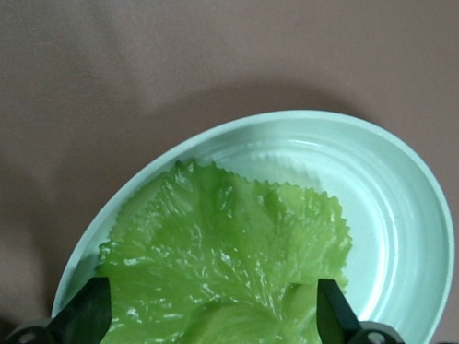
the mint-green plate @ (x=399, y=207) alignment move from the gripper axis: 9.5 cm to the right, 3.8 cm up
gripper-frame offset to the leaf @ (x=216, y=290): 0.2 cm to the right, 0.8 cm up, 0.7 cm back
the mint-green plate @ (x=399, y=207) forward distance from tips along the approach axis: 2.4 cm
